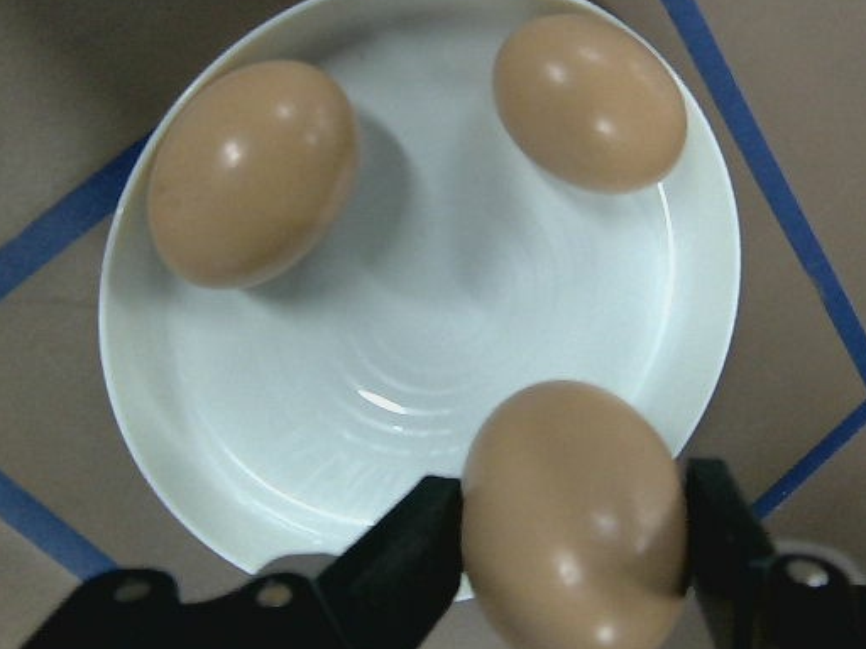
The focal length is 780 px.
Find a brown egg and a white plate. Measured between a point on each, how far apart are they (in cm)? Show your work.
Brown egg: pixel (575, 511), depth ≈ 12.9 cm
White plate: pixel (281, 403), depth ≈ 22.4 cm
Difference in the image plane ≈ 7.4 cm
Depth difference = 22.4 - 12.9 = 9.5 cm
Distance = √(difference in the image plane² + depth difference²) = √(7.4² + 9.5²) = 12.0 cm
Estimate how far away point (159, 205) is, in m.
0.183
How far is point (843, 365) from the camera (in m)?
0.300
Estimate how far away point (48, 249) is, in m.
0.199
